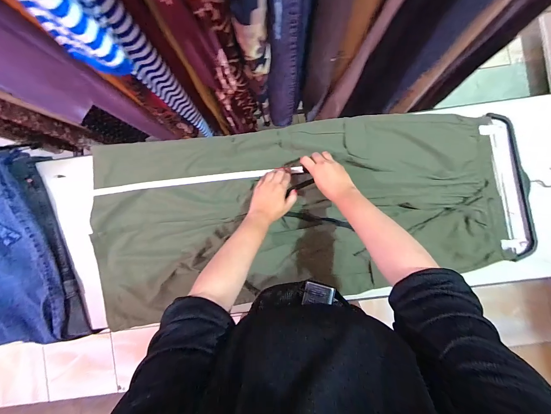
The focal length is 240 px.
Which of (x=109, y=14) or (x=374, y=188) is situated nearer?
(x=109, y=14)

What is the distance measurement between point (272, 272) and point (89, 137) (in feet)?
2.82

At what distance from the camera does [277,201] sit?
1.819 ft

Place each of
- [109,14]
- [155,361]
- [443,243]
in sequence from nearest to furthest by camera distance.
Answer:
[155,361]
[109,14]
[443,243]

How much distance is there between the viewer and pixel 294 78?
0.63 m

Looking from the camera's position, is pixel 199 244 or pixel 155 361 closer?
pixel 155 361

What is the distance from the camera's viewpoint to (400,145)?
624 millimetres

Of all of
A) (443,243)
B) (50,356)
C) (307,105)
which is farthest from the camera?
(50,356)

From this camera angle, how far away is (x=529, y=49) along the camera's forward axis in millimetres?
1248

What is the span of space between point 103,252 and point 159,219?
0.522ft

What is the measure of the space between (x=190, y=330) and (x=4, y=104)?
0.80m

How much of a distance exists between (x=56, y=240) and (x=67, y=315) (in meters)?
0.19

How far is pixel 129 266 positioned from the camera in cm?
61.2

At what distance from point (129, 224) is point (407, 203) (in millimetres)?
696

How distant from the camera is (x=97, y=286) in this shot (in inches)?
24.78

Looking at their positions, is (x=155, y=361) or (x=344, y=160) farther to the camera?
(x=344, y=160)

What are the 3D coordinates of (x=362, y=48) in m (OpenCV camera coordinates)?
(0.190, -0.349, 0.532)

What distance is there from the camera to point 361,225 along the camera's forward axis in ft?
1.50

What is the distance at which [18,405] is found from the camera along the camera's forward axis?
127.0cm

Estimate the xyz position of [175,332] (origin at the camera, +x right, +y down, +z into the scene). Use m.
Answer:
(-0.124, 0.156, 0.303)

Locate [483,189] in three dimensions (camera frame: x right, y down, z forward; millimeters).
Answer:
(506, -42, 591)

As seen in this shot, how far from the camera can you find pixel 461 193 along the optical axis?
0.58 metres

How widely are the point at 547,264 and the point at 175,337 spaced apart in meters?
0.95
